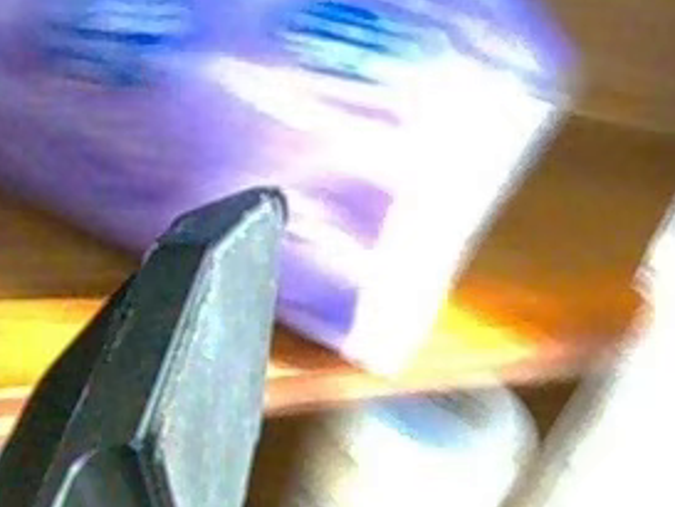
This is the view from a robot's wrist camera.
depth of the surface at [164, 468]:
0.07m.
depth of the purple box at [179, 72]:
0.18m.
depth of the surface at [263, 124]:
0.18m.
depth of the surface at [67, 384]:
0.08m.
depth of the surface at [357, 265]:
0.19m.
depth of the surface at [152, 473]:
0.07m.
